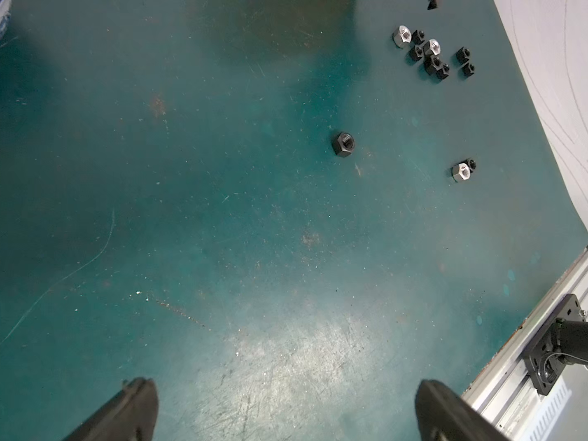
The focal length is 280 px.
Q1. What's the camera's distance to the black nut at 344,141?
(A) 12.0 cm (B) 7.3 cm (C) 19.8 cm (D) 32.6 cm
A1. D

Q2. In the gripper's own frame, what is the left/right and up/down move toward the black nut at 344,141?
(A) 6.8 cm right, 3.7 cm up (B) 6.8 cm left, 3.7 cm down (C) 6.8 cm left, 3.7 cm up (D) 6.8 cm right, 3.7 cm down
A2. A

